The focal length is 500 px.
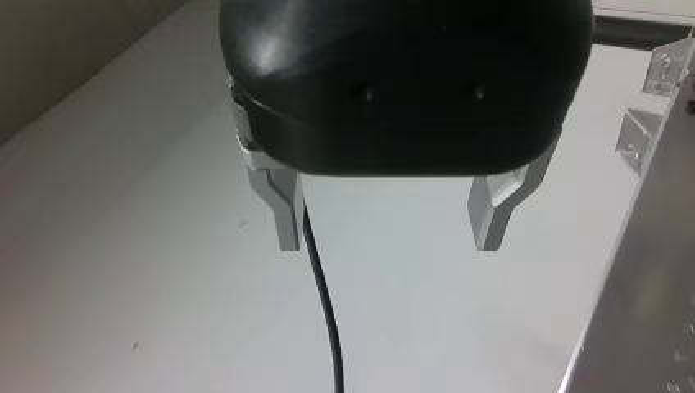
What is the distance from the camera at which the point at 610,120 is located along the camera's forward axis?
448 millimetres

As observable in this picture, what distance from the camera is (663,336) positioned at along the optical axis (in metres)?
0.30

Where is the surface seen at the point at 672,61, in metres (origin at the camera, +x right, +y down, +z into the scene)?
(0.298, -0.141, 0.464)

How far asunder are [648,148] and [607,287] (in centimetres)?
15.4

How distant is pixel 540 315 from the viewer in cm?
32.8

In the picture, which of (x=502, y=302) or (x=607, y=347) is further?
(x=502, y=302)

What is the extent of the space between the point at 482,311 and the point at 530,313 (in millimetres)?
30

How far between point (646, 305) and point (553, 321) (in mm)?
56

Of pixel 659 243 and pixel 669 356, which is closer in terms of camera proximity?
pixel 669 356

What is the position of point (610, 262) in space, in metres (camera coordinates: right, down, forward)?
(0.174, 0.034, 0.338)

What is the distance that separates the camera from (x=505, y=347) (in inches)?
12.58

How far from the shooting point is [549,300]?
0.33 metres

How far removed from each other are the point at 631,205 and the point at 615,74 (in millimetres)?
188

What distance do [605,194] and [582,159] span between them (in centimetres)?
4.5

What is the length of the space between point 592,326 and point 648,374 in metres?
0.04

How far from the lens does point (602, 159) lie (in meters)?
0.42

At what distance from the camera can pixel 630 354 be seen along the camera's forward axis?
0.29 meters

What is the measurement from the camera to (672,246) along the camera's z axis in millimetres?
331

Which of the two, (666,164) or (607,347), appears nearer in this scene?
(607,347)

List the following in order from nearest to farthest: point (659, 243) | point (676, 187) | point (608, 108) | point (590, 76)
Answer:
point (659, 243)
point (676, 187)
point (608, 108)
point (590, 76)

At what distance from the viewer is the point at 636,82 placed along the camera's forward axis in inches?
18.70

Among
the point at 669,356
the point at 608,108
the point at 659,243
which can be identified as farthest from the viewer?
the point at 608,108

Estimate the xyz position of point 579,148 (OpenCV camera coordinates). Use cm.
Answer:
(19.5, -5.5, 43.1)
